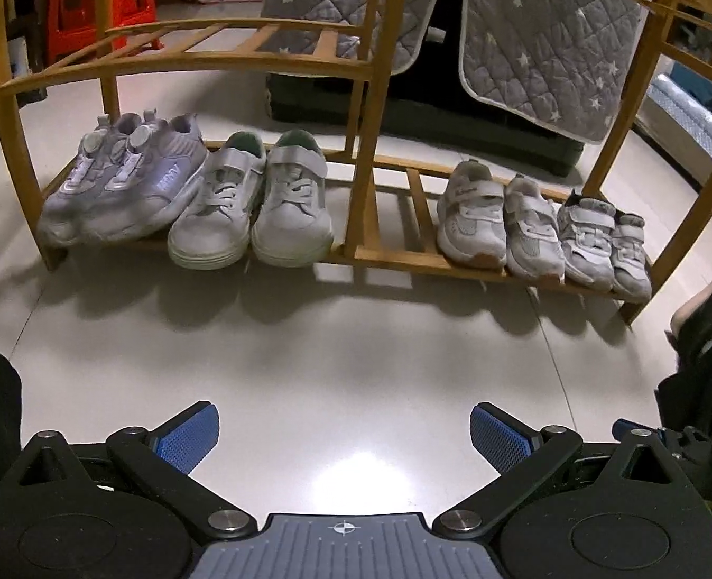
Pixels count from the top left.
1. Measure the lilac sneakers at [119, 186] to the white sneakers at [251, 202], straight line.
13.5 cm
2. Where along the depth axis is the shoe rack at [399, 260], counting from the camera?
39.7 cm
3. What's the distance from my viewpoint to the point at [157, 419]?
29.5 cm
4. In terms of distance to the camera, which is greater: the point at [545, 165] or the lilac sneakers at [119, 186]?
the point at [545, 165]
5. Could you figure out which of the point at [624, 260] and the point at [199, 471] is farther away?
the point at [624, 260]
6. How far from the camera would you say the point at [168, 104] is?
73.6 cm
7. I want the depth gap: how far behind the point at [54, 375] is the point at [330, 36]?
5.5 cm
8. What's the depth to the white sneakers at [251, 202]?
38.1 cm
